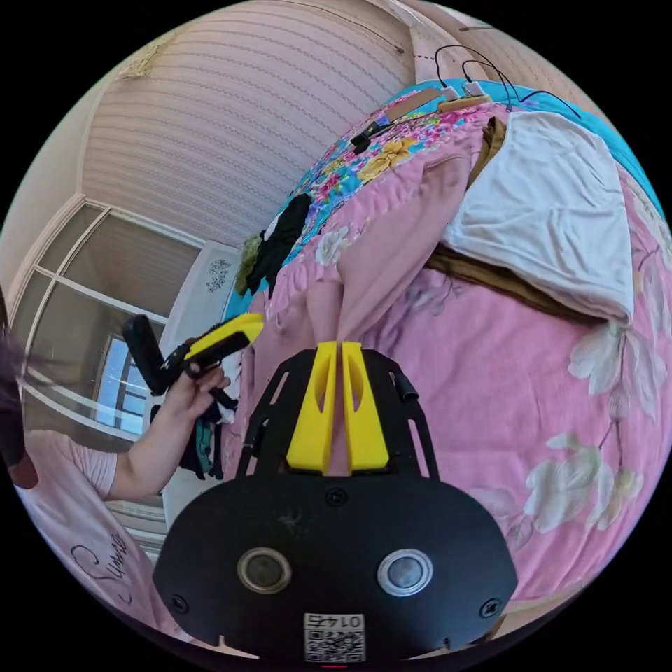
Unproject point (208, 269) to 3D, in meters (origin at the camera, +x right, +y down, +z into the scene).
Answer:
(-1.189, -0.669, 1.515)

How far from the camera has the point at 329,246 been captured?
45.2 centimetres

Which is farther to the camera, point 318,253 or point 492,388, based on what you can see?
point 318,253

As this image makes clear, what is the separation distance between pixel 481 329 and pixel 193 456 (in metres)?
1.109

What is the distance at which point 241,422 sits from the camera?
607 millimetres

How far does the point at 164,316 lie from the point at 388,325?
71.63 inches

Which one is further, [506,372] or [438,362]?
[438,362]

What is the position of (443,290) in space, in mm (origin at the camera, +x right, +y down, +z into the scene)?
(134, -65, 220)

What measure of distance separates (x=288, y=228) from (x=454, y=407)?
89.9cm

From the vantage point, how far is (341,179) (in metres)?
0.591

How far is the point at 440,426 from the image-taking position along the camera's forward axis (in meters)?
0.173

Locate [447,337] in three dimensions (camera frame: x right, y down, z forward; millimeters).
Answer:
(124, -5, 199)

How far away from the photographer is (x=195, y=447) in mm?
701

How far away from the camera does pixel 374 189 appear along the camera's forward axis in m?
0.404

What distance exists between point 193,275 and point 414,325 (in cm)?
190.2

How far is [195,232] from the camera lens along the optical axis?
4.819 ft

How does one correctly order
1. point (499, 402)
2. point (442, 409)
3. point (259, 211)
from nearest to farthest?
point (499, 402) → point (442, 409) → point (259, 211)

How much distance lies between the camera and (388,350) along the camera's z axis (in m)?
0.258

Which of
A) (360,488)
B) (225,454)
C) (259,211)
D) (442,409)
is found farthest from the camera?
(259,211)

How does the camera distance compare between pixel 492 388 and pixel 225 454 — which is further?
pixel 225 454

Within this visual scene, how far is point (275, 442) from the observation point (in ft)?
0.207

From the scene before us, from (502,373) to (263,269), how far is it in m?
0.989

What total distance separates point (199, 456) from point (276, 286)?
0.846 meters
